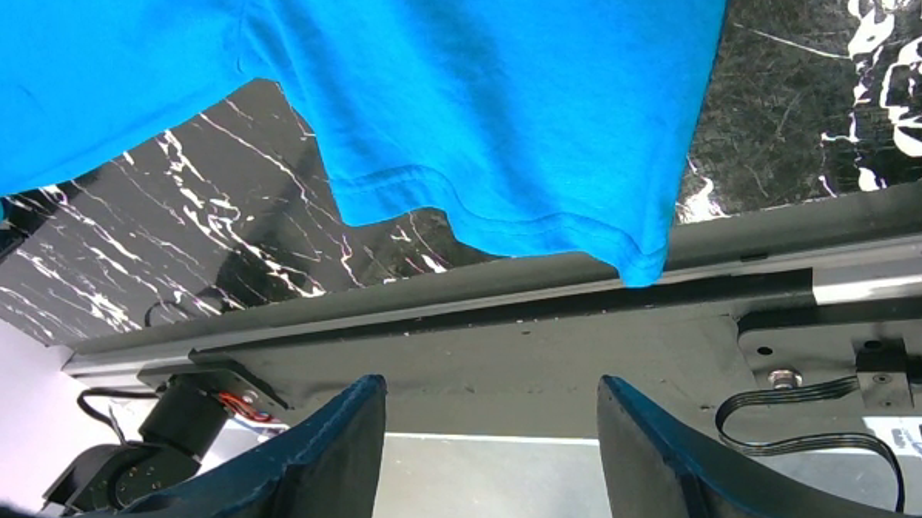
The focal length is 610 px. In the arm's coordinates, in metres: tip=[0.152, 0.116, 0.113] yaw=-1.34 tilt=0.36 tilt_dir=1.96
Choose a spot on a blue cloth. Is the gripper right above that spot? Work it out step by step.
Blue cloth: pixel (506, 80)
Going straight down, the gripper lands at: (596, 140)
Gap right in the image: about -0.032 m
Gap up in the image: about 0.018 m
Image right, in the arm's axes = (cos(yaw), sin(yaw)) = (cos(-1.34), sin(-1.34)) = (0.229, -0.973)
Image up, in the arm's axes = (-sin(yaw), cos(yaw)) = (0.973, 0.229)
Move = gap right * image right + gap up * image up = -0.032 * (0.229, -0.973) + 0.018 * (0.973, 0.229) = (0.010, 0.035) m
Target = tip + move = (0.152, 0.116) + (0.010, 0.035) = (0.162, 0.151) m
Distance to move = sqrt(0.010^2 + 0.035^2) = 0.036 m
Lined up (within 0.02 m)? 0.036 >= 0.02, so no
